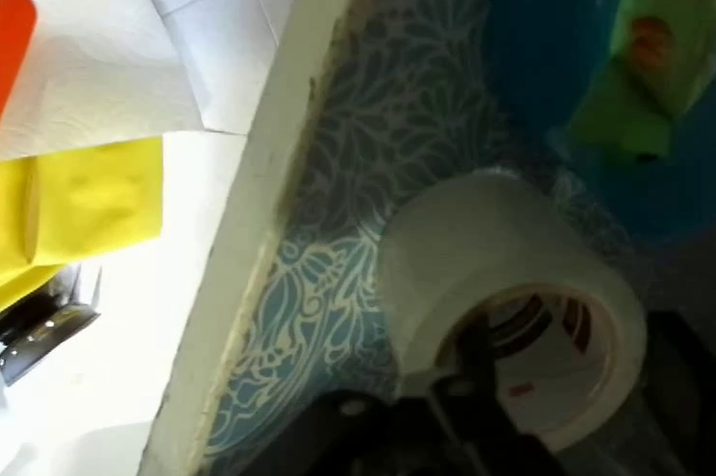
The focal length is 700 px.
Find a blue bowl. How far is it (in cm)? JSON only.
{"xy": [538, 61], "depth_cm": 16.2}
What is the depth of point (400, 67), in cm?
16.6
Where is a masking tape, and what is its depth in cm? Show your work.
Location: (450, 234)
Edge pixels: (379, 252), (644, 353)
Apparent span = √((644 − 379)² + (353 − 252)²) = 284 px
Actual span ≈ 7.1 cm
Distance from the camera = focal length × actual span / apparent span = 700 × 7.1 / 284 = 17.5 cm
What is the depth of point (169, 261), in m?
0.572
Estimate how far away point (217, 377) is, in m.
0.179
